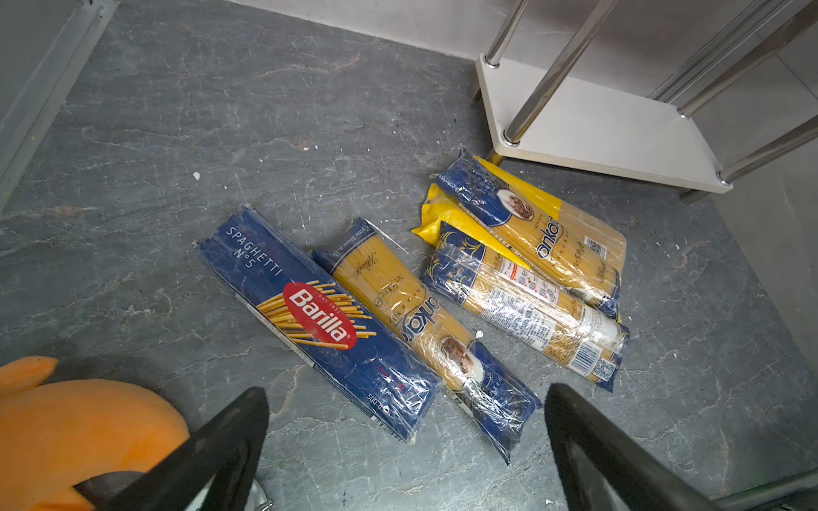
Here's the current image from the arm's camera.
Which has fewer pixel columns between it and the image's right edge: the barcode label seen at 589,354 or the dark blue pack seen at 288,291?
the barcode label
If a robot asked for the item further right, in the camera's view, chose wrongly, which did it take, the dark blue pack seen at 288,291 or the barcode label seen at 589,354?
the dark blue pack
